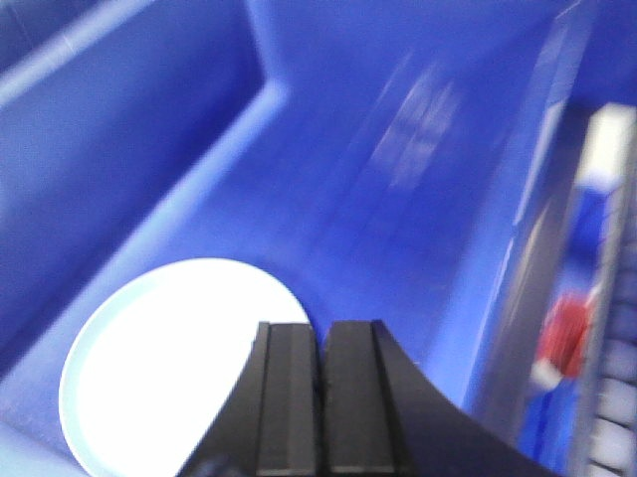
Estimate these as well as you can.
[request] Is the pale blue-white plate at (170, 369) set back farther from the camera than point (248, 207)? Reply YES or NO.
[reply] NO.
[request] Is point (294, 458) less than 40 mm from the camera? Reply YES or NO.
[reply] NO.
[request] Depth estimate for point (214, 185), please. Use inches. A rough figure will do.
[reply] 21 in.
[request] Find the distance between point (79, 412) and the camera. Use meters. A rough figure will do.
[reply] 0.38 m.
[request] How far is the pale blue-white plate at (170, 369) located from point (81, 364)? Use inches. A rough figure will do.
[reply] 3 in.
